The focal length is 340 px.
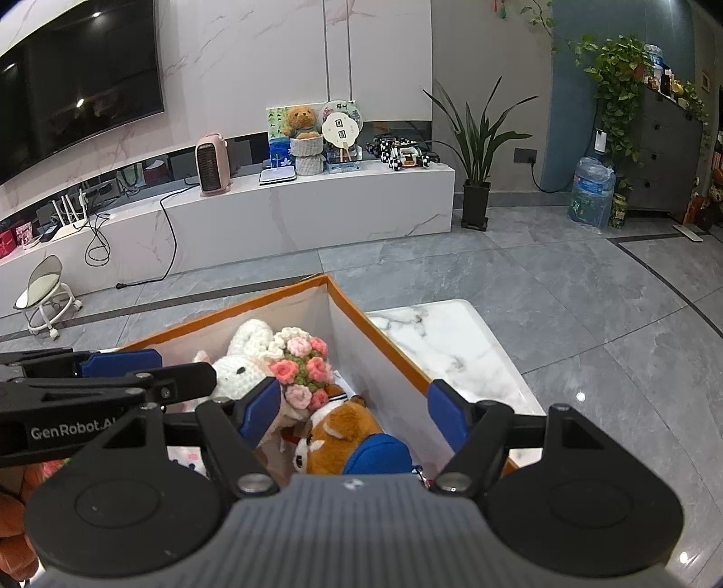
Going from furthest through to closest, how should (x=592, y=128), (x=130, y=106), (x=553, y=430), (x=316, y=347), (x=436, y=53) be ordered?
(x=592, y=128) > (x=436, y=53) > (x=130, y=106) > (x=316, y=347) > (x=553, y=430)

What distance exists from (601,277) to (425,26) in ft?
4.53

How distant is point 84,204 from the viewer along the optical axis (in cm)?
118.5

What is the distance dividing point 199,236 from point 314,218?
485 mm

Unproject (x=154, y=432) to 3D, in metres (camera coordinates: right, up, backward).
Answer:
(-0.048, -0.030, -0.066)

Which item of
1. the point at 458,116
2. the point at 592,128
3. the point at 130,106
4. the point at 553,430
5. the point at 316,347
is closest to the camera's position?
the point at 553,430

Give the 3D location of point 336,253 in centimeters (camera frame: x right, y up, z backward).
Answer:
(-8.0, 21.3, -139.4)

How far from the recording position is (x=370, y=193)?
4.396ft

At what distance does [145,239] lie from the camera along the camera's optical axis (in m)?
1.21

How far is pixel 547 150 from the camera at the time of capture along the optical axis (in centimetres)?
163.8

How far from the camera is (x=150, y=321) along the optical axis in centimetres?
108.1

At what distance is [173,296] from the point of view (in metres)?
1.20

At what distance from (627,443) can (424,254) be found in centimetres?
103.4

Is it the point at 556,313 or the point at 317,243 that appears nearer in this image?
the point at 556,313

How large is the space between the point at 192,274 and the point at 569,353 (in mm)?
1443

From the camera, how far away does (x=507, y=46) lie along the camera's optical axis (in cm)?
123.5

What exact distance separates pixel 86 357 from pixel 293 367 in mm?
137

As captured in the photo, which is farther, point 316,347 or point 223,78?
point 223,78

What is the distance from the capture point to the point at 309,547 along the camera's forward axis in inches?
1.51

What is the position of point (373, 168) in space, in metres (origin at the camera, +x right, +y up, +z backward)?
(0.075, 0.577, -1.357)

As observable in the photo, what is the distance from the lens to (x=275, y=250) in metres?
1.39

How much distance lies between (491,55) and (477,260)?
109.4 cm

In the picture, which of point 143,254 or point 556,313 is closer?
point 556,313
